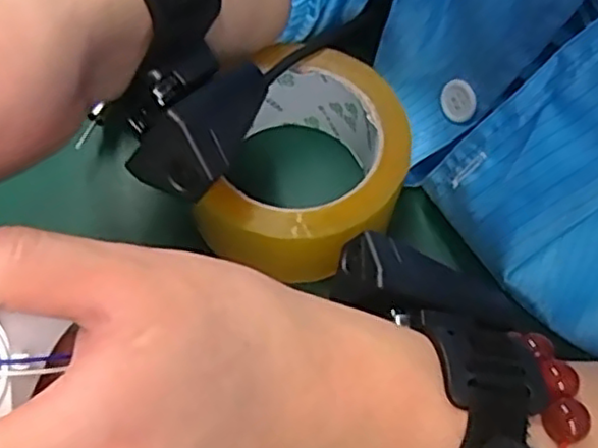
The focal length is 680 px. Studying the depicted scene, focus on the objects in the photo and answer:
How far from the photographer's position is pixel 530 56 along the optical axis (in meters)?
0.270

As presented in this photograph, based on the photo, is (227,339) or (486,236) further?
(486,236)

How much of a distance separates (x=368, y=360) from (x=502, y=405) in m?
0.045

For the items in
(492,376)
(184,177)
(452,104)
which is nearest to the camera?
(492,376)

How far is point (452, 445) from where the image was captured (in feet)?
0.658

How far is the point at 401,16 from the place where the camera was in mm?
301

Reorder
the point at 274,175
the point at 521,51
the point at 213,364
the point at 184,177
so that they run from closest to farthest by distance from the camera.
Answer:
the point at 213,364 → the point at 184,177 → the point at 521,51 → the point at 274,175

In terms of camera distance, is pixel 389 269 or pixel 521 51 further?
pixel 521 51

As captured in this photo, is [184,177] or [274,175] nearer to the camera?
[184,177]

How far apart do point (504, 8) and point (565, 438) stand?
16.2 centimetres

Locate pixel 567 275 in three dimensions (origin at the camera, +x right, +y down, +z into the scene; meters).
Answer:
(0.114, 0.022, 0.287)

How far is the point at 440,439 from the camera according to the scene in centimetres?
20.0

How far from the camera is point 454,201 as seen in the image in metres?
0.301

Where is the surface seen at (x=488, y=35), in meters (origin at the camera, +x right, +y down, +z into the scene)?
(0.079, -0.078, 0.280)

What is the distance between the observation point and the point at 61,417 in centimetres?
15.3

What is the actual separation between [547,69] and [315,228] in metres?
0.109

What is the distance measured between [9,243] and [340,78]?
192mm

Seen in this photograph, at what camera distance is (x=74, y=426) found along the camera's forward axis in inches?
6.01

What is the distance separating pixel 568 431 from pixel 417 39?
180 mm

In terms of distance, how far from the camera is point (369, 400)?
19.7cm

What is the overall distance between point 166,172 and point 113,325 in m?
0.082

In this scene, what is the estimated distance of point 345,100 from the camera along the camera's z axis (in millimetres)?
332

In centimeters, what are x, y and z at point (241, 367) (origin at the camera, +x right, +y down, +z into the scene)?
(-1.5, 3.7, 17.5)
